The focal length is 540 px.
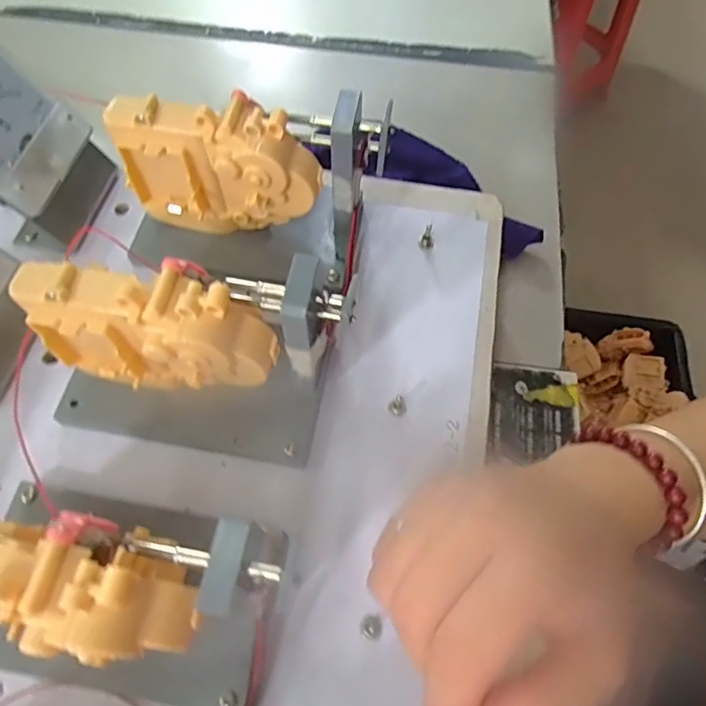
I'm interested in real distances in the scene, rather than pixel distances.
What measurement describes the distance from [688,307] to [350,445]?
162.4 centimetres

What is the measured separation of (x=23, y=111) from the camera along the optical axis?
0.914 feet

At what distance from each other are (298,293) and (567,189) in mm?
1604

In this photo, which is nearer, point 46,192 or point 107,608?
point 107,608

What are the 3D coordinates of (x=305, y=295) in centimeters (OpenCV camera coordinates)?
(-1.8, -2.1, 20.1)

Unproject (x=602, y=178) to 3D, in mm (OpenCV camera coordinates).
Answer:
(717, -502, 1554)

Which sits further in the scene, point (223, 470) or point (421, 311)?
point (421, 311)

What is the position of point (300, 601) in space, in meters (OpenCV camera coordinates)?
(-0.022, 0.103, 0.223)

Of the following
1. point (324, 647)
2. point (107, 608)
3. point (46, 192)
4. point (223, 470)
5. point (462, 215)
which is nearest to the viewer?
point (107, 608)

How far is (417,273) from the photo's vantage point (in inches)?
11.97

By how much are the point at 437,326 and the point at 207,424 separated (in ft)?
0.416

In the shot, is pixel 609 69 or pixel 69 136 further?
pixel 609 69

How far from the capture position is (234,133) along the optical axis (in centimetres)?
24.1

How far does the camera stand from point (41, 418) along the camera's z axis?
0.850 ft

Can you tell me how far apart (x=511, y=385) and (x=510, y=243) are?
0.108m

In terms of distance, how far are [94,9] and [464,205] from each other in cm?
45.6

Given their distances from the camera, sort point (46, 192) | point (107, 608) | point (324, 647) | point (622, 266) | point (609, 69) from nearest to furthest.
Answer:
1. point (107, 608)
2. point (324, 647)
3. point (46, 192)
4. point (609, 69)
5. point (622, 266)

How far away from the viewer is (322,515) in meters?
0.240

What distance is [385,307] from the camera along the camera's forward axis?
0.962 ft

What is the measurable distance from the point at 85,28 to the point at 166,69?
84 millimetres

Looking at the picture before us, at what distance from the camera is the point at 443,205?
32.5cm

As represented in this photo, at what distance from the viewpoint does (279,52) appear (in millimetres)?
493

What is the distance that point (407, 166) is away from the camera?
0.379 m
